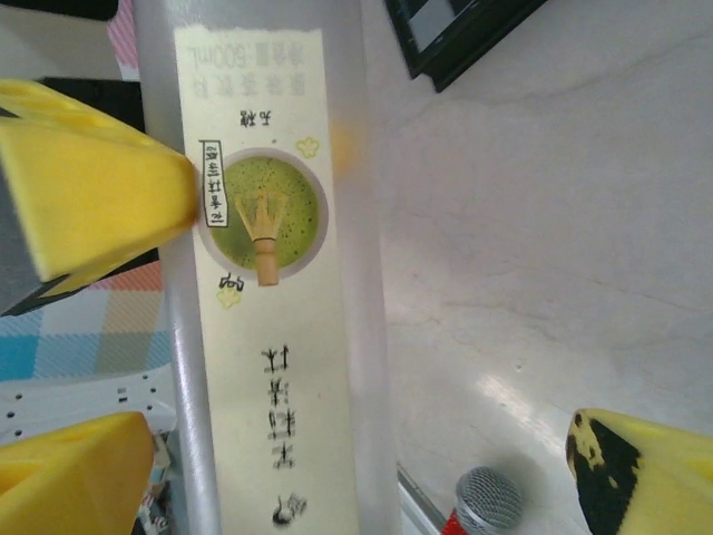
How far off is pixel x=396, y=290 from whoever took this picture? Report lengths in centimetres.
around 46 centimetres
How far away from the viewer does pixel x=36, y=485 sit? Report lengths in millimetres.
around 63 millimetres
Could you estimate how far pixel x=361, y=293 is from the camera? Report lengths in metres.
around 0.11 metres
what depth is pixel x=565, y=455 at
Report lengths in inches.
around 13 inches
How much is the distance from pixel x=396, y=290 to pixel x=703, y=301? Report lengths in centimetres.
around 26 centimetres
